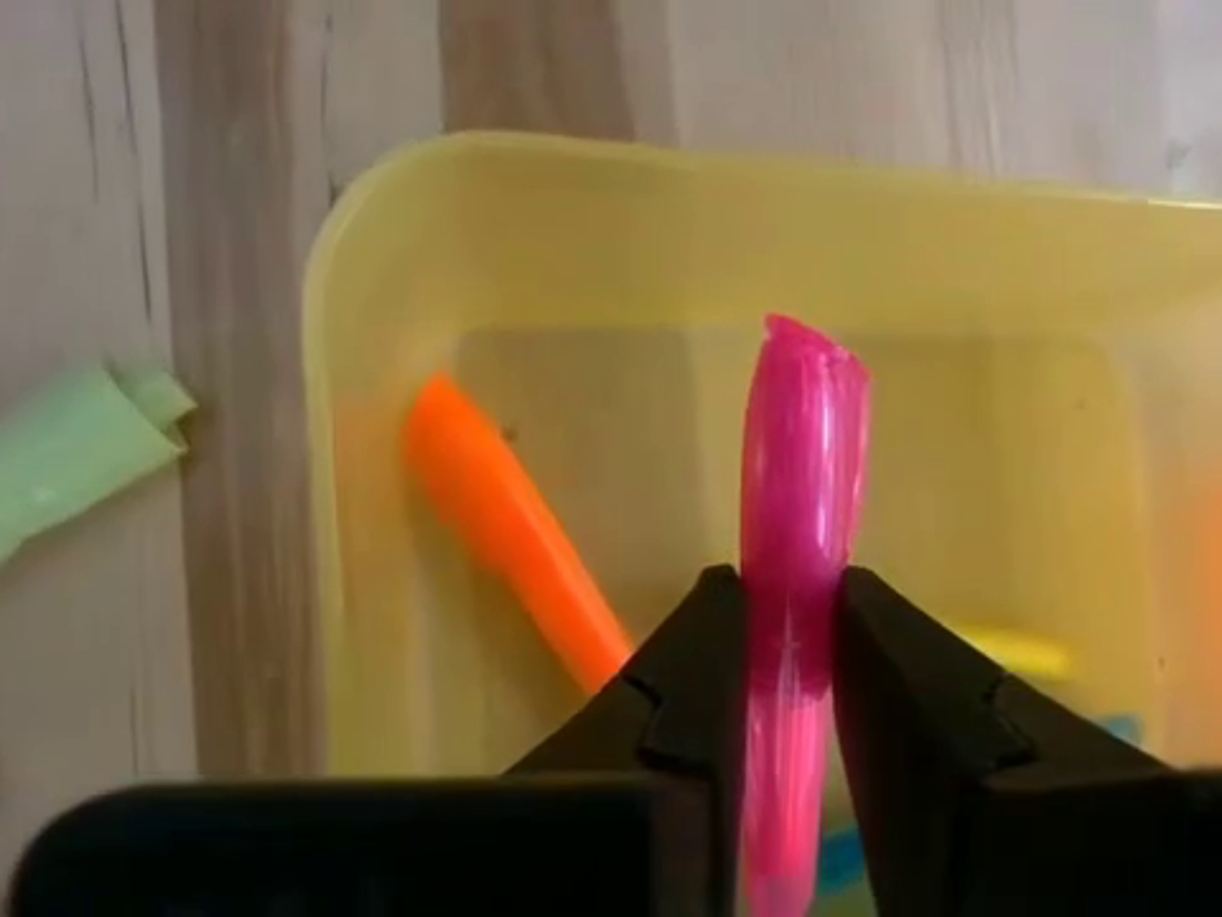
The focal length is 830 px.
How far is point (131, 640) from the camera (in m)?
0.13
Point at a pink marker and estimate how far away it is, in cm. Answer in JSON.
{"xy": [795, 485], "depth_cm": 9.6}
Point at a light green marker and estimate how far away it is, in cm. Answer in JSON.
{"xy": [26, 485], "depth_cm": 11.5}
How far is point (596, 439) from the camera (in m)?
0.15
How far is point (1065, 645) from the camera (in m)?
0.19
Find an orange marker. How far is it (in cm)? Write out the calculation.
Pixel: (510, 546)
Edges: (475, 562), (551, 507)
Span in the image = √((551 - 475)² + (562 - 507)²) = 94 px
Actual span ≈ 1.6 cm
Distance = focal length × actual span / span in the image = 830 × 1.6 / 94 = 14.1 cm
